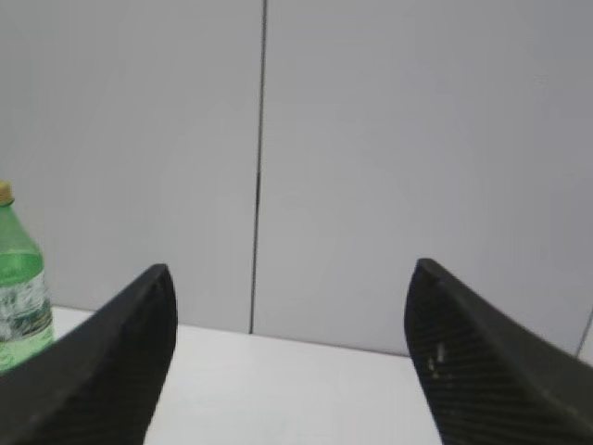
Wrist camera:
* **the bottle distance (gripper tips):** 37.8 centimetres
